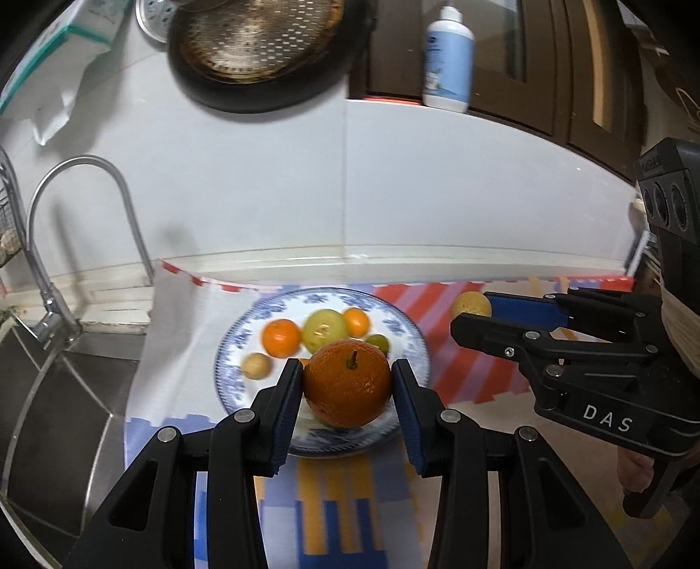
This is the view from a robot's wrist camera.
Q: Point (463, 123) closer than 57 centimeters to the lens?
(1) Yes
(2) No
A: (1) Yes
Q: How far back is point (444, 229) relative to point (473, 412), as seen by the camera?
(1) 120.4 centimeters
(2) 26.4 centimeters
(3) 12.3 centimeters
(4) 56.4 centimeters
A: (3) 12.3 centimeters
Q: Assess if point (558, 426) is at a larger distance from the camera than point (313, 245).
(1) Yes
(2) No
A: (2) No
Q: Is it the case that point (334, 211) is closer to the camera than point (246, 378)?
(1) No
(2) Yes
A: (1) No
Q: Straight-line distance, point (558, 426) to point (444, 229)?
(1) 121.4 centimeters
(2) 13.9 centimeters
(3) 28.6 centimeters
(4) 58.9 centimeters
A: (3) 28.6 centimeters
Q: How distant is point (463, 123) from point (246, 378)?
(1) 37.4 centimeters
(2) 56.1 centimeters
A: (1) 37.4 centimeters
